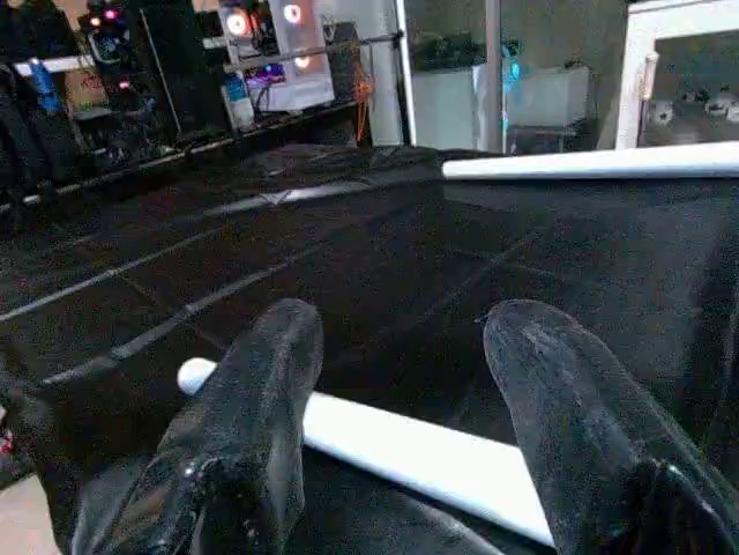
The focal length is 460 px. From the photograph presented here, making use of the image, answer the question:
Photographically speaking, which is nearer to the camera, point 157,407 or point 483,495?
point 483,495

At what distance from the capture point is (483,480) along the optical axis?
0.191m

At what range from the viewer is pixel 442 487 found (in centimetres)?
19.8

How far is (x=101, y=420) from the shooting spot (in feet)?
0.944

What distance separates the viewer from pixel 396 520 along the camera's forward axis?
198 millimetres

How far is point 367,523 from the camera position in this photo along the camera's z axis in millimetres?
200

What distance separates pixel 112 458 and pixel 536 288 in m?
0.305

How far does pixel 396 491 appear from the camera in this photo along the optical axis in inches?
8.36

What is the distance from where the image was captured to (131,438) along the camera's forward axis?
10.54 inches

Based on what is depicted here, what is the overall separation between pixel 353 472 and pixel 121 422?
0.521 ft

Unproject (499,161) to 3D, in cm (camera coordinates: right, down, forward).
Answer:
(17.7, -16.7, 61.8)

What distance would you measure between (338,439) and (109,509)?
0.118 m

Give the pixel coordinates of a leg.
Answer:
(393,445)

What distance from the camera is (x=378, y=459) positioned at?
216 mm

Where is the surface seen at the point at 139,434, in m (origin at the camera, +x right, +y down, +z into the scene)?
(-0.138, 0.091, 0.271)

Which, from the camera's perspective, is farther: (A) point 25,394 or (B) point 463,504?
(A) point 25,394
